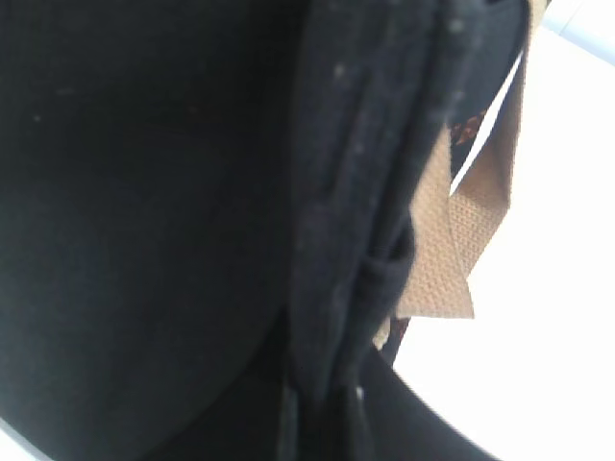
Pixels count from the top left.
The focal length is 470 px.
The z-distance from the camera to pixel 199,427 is 3 inches.
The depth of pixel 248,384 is 3 inches.
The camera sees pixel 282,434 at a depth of 3 inches.
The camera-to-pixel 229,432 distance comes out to 3 inches.
